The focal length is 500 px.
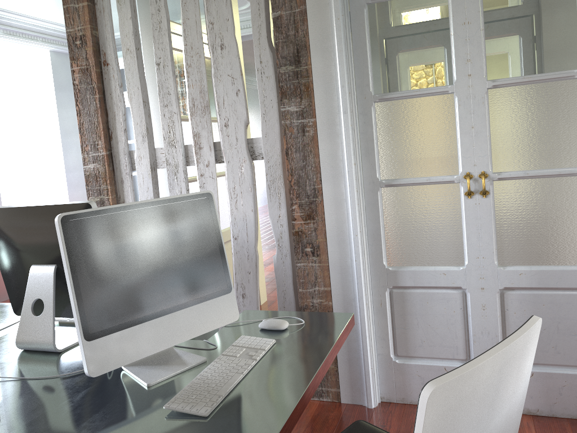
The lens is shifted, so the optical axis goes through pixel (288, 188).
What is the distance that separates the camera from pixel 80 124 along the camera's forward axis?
2.94 m

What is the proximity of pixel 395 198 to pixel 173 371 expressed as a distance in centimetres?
141

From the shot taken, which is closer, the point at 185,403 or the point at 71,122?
the point at 185,403

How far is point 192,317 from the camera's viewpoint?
4.77ft

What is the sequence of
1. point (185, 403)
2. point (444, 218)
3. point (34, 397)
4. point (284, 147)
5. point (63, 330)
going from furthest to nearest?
1. point (284, 147)
2. point (444, 218)
3. point (63, 330)
4. point (34, 397)
5. point (185, 403)

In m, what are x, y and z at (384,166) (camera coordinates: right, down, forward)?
(0.47, -0.11, 2.42)

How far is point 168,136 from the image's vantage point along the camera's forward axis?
9.17 ft

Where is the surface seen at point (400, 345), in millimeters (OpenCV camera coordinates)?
(560, 783, 2486)

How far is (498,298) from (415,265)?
0.40 meters

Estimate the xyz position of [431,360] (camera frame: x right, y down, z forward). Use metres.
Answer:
(0.70, 0.84, 2.45)

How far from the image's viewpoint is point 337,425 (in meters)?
2.37

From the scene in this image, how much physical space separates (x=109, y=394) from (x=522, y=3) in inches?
84.9

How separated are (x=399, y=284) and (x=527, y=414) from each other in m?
0.81

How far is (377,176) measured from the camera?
243 centimetres

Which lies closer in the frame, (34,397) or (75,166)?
(34,397)

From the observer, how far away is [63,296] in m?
1.71

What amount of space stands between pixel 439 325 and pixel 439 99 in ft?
3.54

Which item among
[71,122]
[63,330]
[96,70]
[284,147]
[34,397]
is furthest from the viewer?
[71,122]

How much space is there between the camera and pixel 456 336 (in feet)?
7.84

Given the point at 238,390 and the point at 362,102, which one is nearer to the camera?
the point at 238,390

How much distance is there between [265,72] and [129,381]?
65.6 inches

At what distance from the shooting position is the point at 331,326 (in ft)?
5.38

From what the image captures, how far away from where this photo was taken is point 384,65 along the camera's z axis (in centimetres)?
237
